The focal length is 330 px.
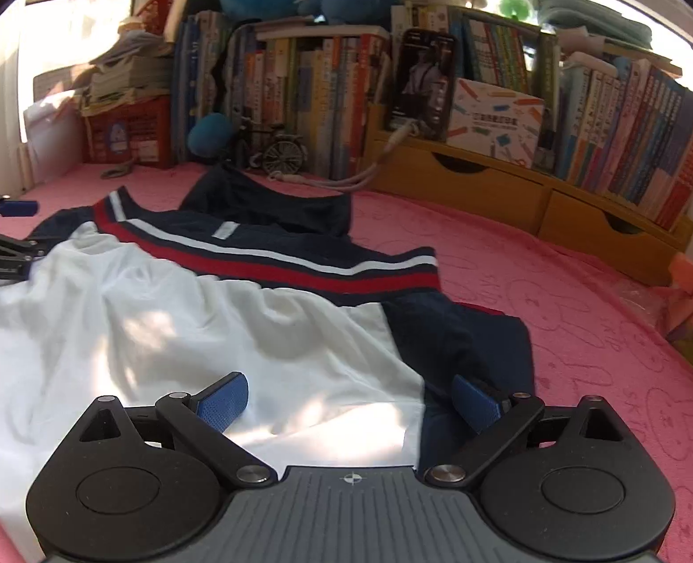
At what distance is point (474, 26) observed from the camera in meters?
0.34

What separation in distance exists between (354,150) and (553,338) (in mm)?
342

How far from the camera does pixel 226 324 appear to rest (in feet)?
0.54

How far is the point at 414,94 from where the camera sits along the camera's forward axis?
0.39 metres

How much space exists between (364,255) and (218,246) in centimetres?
11.0

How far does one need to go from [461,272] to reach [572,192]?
20.7 centimetres

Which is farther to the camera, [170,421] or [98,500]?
[170,421]

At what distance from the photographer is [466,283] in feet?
0.93

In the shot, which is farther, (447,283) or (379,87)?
(379,87)

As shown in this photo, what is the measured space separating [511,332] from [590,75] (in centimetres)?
36.2

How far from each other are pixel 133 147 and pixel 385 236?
0.55 metres

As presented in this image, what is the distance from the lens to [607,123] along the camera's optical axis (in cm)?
28.9

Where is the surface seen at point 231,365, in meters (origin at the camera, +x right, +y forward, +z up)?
(-0.053, 0.144, -0.038)

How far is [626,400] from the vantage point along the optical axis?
6.89 inches

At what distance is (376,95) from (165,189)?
0.32 meters

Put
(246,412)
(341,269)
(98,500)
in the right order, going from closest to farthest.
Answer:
(98,500)
(246,412)
(341,269)

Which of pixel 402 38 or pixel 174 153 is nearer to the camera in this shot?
pixel 402 38

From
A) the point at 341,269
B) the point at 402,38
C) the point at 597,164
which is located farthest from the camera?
the point at 402,38

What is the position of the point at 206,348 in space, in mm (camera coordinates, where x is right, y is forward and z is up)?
(-67, 147, -31)

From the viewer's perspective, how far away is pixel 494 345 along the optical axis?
181 millimetres

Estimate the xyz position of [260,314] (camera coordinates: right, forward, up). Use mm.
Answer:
(-44, 169, -17)

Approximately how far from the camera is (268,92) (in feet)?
1.50

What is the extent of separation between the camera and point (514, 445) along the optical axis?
64 mm
